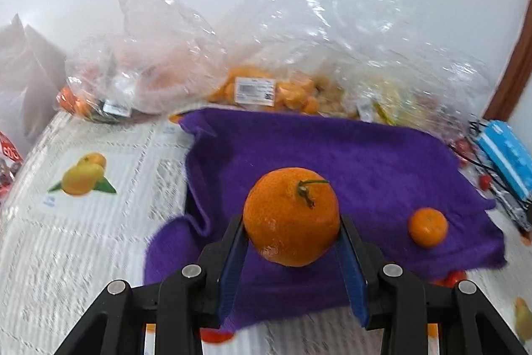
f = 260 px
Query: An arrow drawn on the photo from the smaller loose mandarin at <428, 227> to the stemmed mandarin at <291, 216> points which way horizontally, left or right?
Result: left
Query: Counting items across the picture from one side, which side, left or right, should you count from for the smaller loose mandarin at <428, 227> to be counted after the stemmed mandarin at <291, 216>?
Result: left
